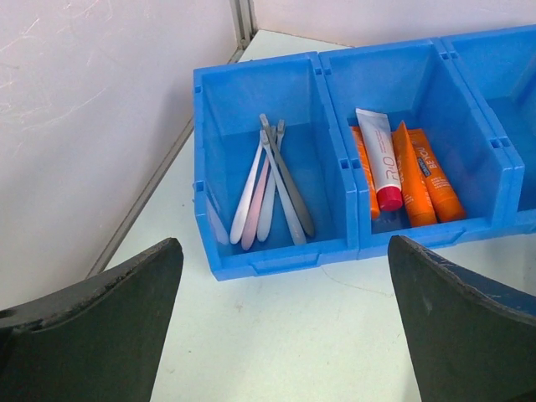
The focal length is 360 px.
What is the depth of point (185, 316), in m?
0.398
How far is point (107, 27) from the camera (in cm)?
39.6
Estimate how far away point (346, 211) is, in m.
0.345
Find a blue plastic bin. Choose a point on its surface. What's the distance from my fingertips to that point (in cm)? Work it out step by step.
Where the fingertips would meet: pixel (283, 247), depth ≈ 14.9 cm
Blue plastic bin: pixel (396, 79), depth ≈ 48.5 cm
Ahead = object depth - fingertip depth = 48.5 - 14.9 = 33.6 cm
Right of the fingertips ≈ 14.9 cm
Down from the fingertips ≈ -18.3 cm
Total distance = √(ahead² + right² + down²) = √(33.6² + 14.9² + (-18.3)²) = 41.1 cm
